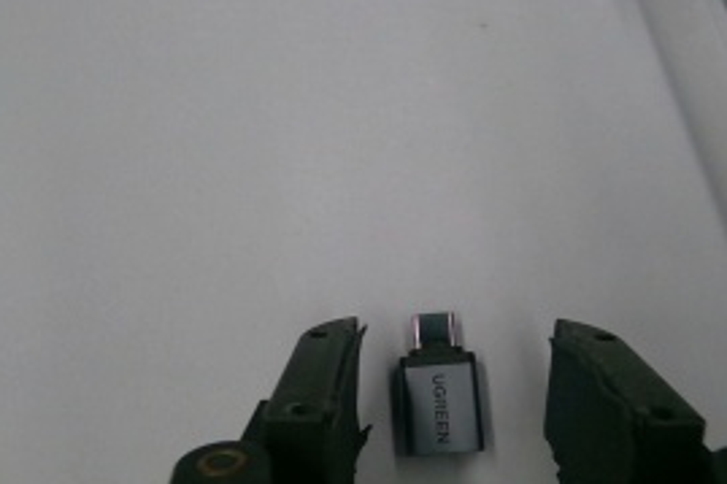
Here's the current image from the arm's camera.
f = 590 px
- What's the range from the camera to the small dark adapter @ (439, 404)? No need to be exact.
- 11 centimetres
- Is the breadth of the small dark adapter @ (439, 404) smaller than 3 centimetres? (yes/no)
- yes
